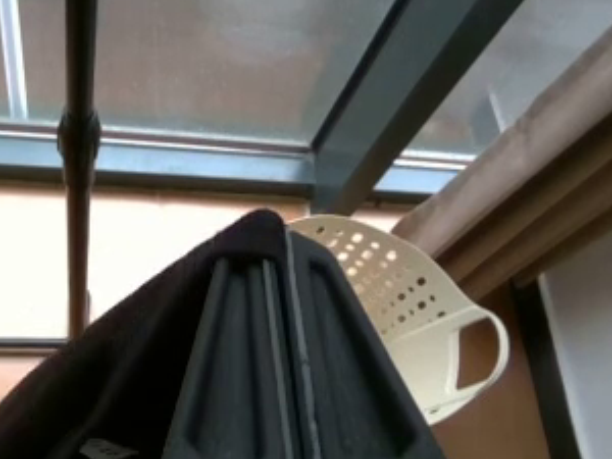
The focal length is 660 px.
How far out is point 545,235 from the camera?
1.272 m

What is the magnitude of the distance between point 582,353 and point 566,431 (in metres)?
0.166

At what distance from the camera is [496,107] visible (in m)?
1.442

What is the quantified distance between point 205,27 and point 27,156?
1.541 feet

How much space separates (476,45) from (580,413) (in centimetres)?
80.3

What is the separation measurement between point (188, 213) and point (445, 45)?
2.264 ft

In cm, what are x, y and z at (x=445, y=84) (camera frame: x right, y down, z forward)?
(21.9, -22.9, 111.1)

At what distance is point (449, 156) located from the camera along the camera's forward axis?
1603mm

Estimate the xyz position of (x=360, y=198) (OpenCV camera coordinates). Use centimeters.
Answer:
(11.0, -6.2, 143.7)

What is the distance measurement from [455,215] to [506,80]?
0.290 metres

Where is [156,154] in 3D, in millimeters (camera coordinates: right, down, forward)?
(-333, -167, 1455)

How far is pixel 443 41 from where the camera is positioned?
1036mm

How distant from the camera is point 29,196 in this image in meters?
1.369

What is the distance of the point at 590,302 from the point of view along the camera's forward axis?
140.4cm

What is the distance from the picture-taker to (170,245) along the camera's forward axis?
4.670 ft

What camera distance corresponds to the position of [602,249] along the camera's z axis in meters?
1.393

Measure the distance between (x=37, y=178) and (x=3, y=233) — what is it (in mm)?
145

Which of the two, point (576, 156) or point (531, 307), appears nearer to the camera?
point (576, 156)

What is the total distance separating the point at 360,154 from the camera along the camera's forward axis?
1317mm

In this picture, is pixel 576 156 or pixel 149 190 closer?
pixel 576 156
